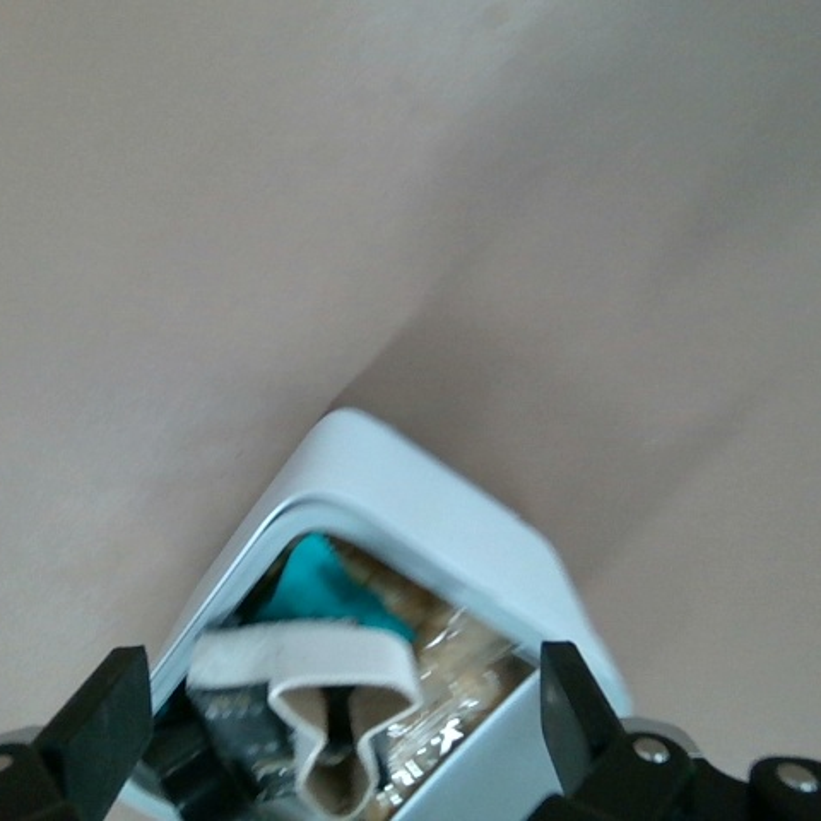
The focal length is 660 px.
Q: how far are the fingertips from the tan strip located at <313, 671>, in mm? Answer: 87 mm.
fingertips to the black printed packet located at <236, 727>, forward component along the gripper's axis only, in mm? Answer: 83 mm ahead.
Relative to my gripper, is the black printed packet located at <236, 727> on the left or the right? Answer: Left, judging by the image.
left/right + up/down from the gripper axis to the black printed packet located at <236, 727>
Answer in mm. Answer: It's 47 mm left and 72 mm down.
